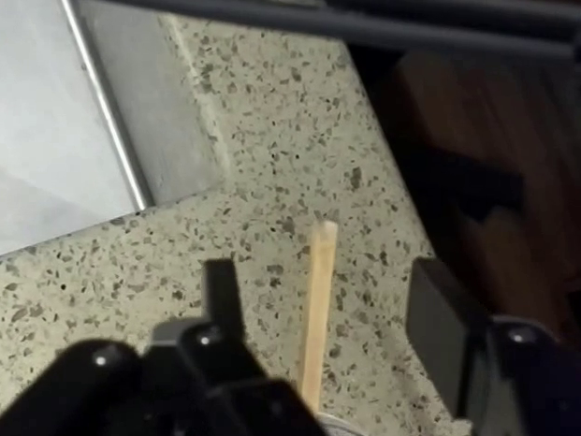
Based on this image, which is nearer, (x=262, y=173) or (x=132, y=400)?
(x=132, y=400)

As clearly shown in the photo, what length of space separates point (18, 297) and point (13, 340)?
18mm

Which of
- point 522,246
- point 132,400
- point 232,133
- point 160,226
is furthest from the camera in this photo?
point 522,246

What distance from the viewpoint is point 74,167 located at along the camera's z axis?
45.0 cm

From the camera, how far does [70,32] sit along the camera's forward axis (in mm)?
469

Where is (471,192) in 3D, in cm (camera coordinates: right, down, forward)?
(33.3, -4.7, 134.0)

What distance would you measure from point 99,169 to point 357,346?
0.228 metres

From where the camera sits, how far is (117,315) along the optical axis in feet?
0.940

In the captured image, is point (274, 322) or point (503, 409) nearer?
point (503, 409)

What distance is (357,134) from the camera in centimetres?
35.0

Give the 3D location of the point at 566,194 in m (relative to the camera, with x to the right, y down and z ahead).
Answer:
(0.555, -0.047, 1.483)

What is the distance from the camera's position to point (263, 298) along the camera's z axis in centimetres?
31.2

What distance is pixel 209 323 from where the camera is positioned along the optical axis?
129 millimetres

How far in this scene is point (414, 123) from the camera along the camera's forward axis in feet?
4.563

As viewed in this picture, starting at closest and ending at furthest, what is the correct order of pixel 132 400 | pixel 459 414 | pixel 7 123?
1. pixel 132 400
2. pixel 459 414
3. pixel 7 123

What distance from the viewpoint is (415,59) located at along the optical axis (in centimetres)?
142.7

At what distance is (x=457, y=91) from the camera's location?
1.446m

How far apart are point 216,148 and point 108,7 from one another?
0.469ft

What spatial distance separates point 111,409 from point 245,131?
232mm

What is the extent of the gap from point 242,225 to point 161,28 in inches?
4.18

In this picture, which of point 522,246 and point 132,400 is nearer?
point 132,400

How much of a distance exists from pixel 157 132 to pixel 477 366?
0.961ft

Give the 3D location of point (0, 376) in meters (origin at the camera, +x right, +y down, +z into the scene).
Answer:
(-0.117, 0.064, 0.264)
